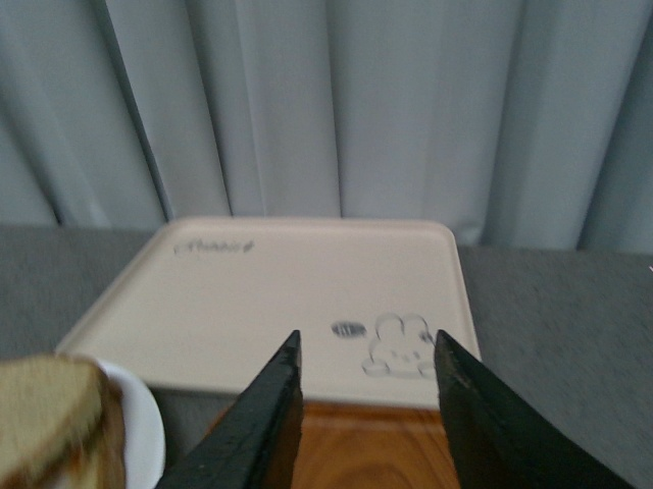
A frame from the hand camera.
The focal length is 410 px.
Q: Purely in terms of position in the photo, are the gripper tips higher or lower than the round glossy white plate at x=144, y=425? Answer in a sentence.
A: In the photo, the gripper tips appear higher than the round glossy white plate at x=144, y=425.
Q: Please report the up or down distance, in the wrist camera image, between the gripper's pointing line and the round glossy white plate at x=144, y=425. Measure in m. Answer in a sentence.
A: Measured in the wrist cam image, the round glossy white plate at x=144, y=425's vertical distance from the end effector's aim line is 0.173 m down.
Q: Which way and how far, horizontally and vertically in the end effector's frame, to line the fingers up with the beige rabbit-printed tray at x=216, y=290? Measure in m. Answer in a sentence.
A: To line the gripper up with the beige rabbit-printed tray at x=216, y=290 in its own frame, it should move 0.130 m left and 0.193 m down.
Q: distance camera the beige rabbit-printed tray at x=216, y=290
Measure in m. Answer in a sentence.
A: The beige rabbit-printed tray at x=216, y=290 appears at a camera distance of 0.446 m.
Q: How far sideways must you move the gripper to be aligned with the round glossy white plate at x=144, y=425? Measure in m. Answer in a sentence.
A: Laterally, the round glossy white plate at x=144, y=425 lies away from the gripper tips by 0.134 m left.
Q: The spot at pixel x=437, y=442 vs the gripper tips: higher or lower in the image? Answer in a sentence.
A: In the image, the spot at pixel x=437, y=442 appears lower than the gripper tips.
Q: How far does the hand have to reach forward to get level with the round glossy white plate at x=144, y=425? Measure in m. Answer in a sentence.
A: Looking down the gripper's axis, the fingertips are behind the round glossy white plate at x=144, y=425 by 0.102 m.
